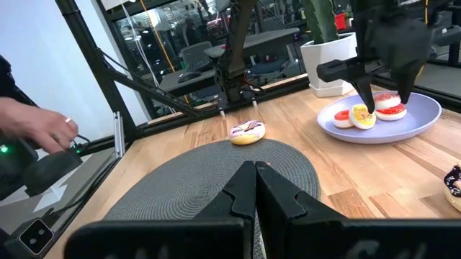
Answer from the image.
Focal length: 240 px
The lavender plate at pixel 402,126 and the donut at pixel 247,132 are 0.278 meters apart.
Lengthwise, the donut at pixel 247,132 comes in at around 0.081 meters.
